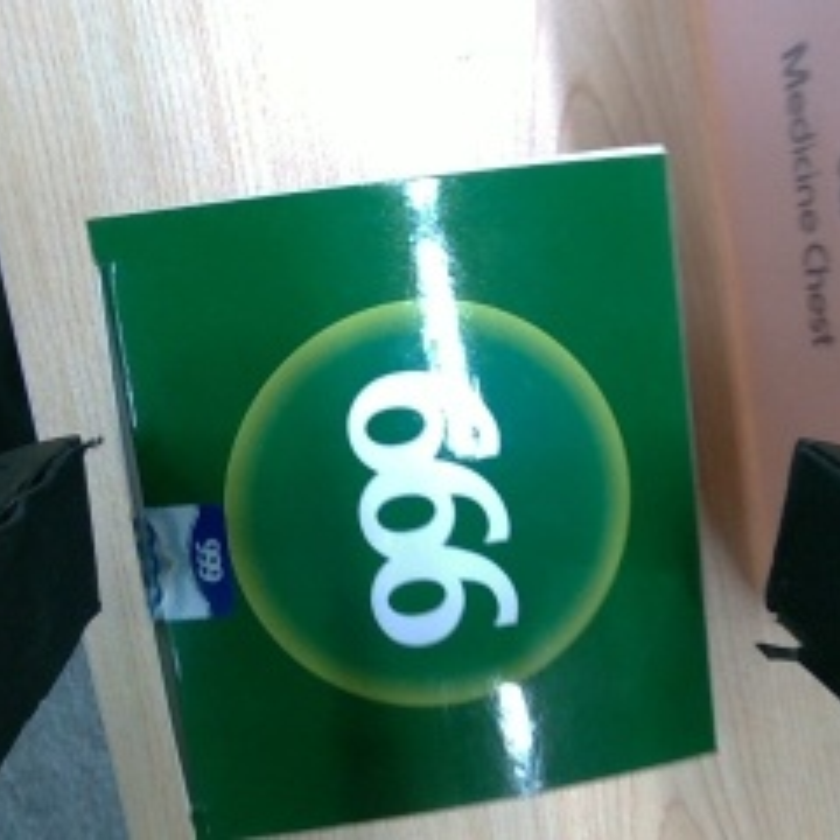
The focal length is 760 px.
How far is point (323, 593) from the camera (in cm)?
10.0
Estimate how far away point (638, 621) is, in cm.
10.4
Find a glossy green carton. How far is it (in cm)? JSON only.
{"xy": [397, 344], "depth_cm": 9.8}
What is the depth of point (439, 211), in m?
0.10
